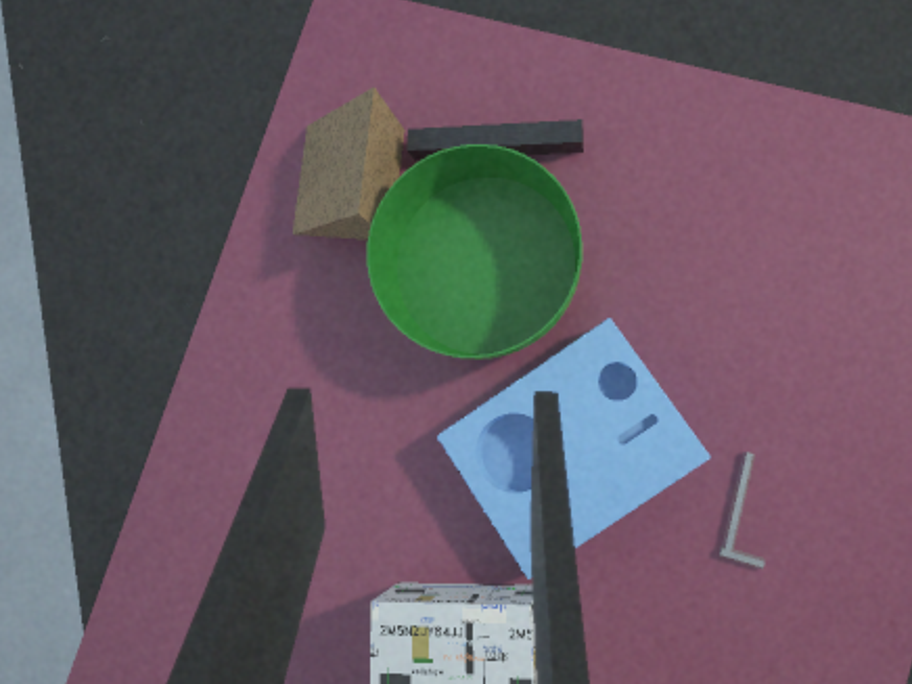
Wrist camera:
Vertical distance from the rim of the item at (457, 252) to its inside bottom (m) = 0.039 m
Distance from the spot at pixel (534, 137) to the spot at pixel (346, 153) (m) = 0.098 m
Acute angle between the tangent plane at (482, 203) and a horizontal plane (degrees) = 0 deg
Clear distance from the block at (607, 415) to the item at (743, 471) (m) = 0.016 m
